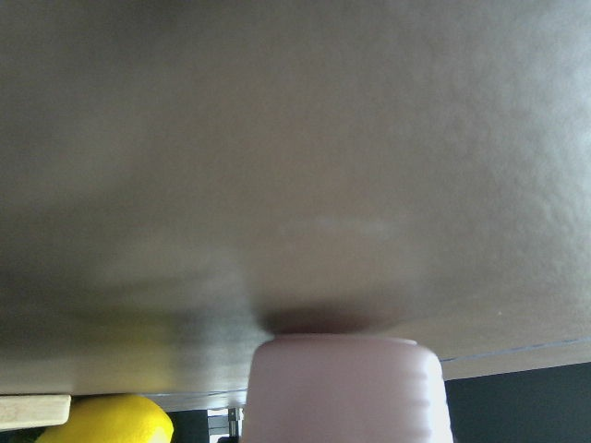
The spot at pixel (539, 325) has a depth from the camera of 18 cm.
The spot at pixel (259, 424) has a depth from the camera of 12 cm.
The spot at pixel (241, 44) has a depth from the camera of 3 cm.
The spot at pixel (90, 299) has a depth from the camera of 8 cm.
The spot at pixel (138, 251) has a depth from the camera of 6 cm.
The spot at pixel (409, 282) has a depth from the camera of 9 cm.
